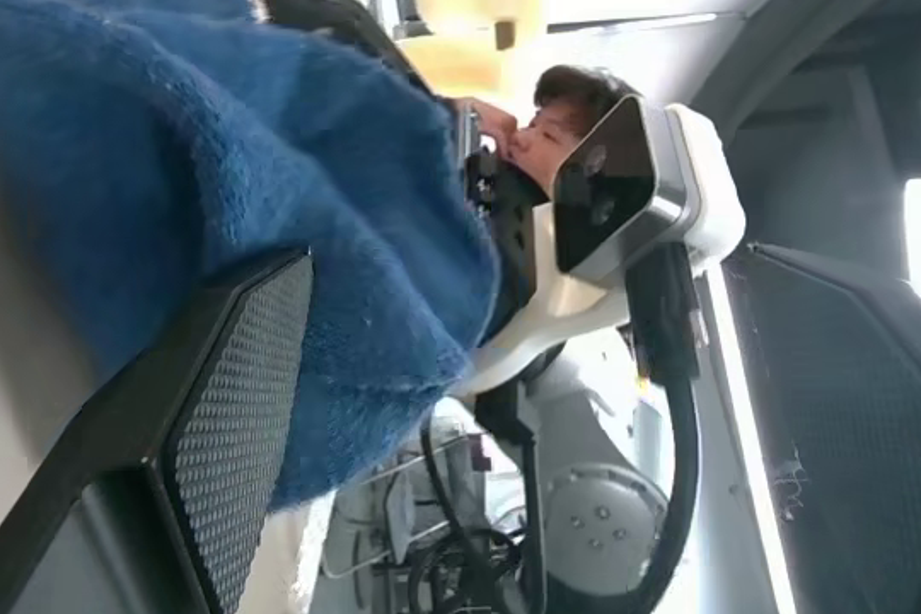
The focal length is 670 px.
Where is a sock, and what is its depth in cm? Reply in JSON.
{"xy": [261, 195], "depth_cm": 9.4}
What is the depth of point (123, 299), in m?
0.100
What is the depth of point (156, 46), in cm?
8.6
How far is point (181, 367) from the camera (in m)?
0.065
